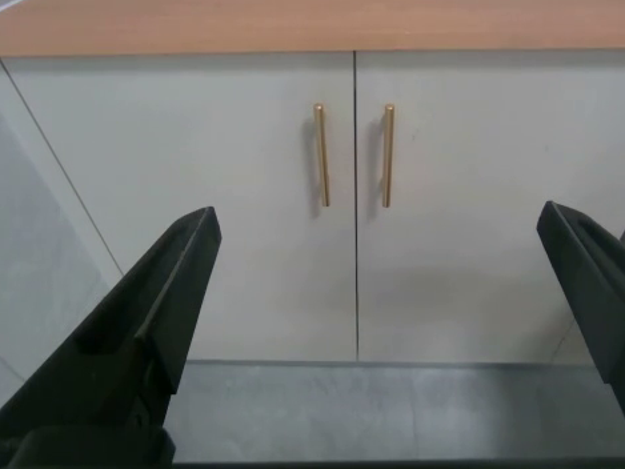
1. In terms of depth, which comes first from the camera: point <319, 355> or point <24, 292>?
Point <24, 292> is closest.
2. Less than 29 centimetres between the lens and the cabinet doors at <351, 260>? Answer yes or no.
No.
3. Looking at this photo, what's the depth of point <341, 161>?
56.9 centimetres from the camera.
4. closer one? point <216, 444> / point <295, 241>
That's point <295, 241>.
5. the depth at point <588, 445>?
Point <588, 445> sits about 84.9 centimetres away.
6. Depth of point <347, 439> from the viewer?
About 91.5 centimetres.
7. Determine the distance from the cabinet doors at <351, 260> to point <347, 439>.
Approximately 44.6 centimetres.
